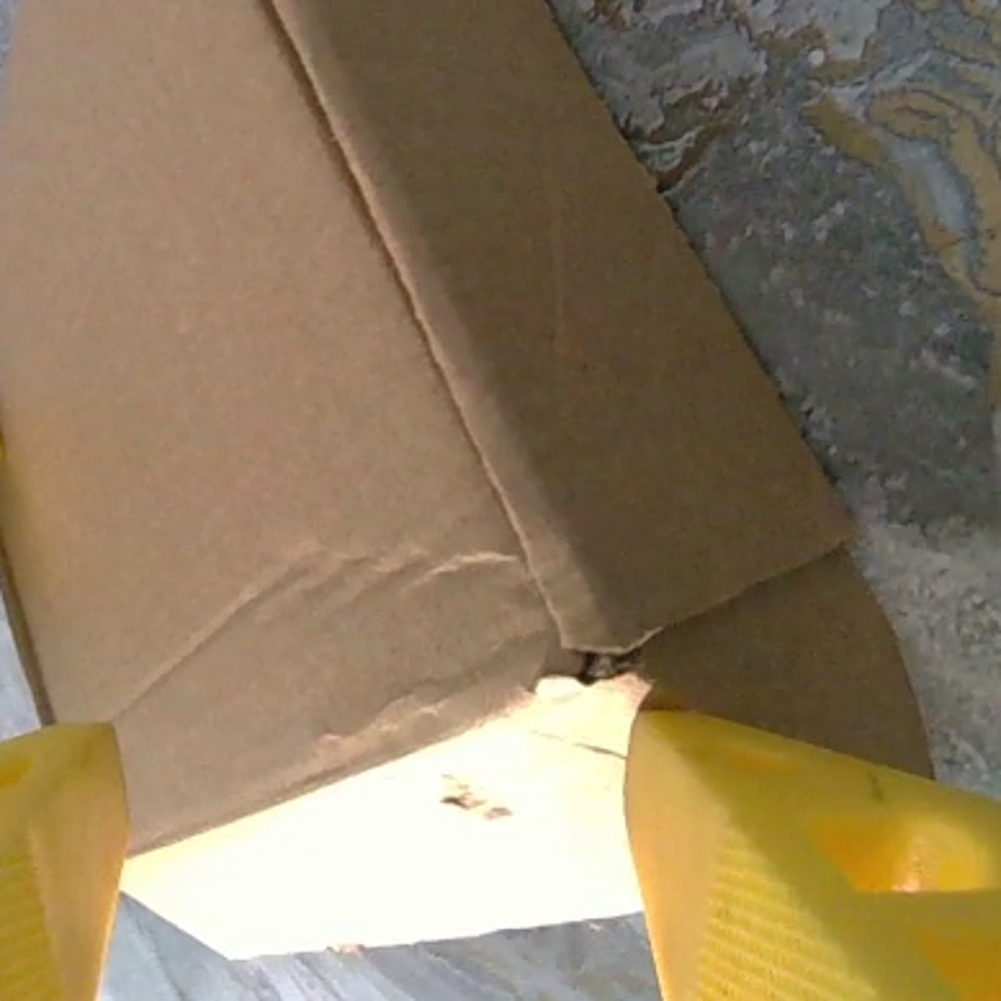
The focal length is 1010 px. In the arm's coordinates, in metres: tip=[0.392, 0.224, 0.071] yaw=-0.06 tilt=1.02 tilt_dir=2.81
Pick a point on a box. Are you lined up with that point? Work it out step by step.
Box: at (284, 330)
Where the gripper would land if lowered vertically: (494, 719)
Offset right in the picture ≈ -0.036 m
Offset up in the picture ≈ 0.035 m
Picture right, in the arm's axes = (cos(yaw), sin(yaw)) = (cos(-0.06), sin(-0.06)) = (0.998, -0.060)
Picture up, in the arm's axes = (-sin(yaw), cos(yaw)) = (0.060, 0.998)
Move = offset right · picture right + offset up · picture up = -0.036 · (0.998, -0.060) + 0.035 · (0.060, 0.998) = (-0.034, 0.037) m
Target = tip + move = (0.392, 0.224) + (-0.034, 0.037) = (0.358, 0.261) m
Length of the move = √((-0.034)² + 0.037²) = 0.050 m
Lined up (within 0.02 m)? 0.050 ≥ 0.02, so no
